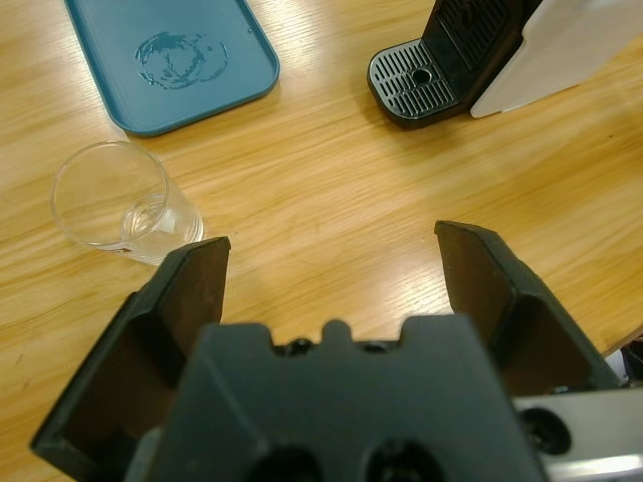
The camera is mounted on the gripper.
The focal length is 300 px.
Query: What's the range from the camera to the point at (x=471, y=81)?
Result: about 27.5 cm
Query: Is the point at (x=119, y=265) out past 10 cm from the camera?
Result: yes
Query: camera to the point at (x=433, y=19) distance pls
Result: about 28.2 cm
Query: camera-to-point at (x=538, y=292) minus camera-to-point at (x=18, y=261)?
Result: about -17.6 cm
